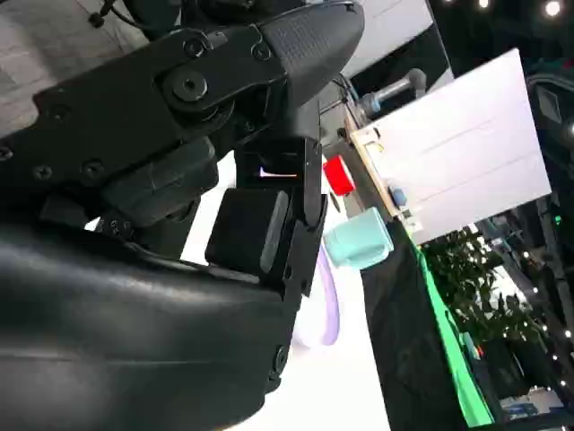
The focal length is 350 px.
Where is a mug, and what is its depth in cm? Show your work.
Pixel: (360, 242)
Edge pixels: (347, 221), (369, 266)
Span in the image = √((369 - 347)² + (266 - 221)²) = 50 px
True span ≈ 8.3 cm
Distance from the camera = focal length × true span / span in the image = 350 × 8.3 / 50 = 58.1 cm
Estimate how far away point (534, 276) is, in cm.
451.8
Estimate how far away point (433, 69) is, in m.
2.67
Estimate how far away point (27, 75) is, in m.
1.16
